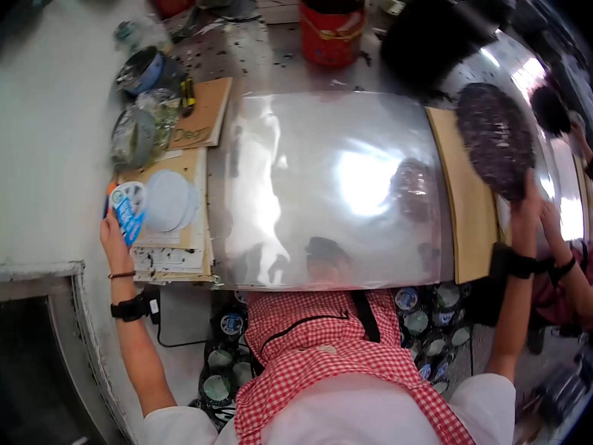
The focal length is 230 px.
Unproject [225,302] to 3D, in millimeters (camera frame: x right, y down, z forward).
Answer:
(-365, 409, 1083)

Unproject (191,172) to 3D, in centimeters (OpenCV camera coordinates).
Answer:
(-24.5, -11.9, 48.3)

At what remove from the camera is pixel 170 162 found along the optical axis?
49.5cm

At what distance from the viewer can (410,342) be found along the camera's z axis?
926 millimetres

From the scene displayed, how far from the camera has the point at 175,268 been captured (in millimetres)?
473

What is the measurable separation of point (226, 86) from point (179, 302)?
0.776 metres

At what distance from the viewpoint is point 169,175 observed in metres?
0.487

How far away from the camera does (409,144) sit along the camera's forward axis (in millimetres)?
475

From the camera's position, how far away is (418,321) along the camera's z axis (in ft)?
3.276

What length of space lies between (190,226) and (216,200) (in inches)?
3.34

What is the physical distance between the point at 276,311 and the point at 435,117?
611 millimetres

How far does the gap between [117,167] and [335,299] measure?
674 mm

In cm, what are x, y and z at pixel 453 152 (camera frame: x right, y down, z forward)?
(37.0, -16.6, 42.5)

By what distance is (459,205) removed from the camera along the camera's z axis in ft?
1.383

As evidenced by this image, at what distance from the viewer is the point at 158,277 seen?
0.479 m

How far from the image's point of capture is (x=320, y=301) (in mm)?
507
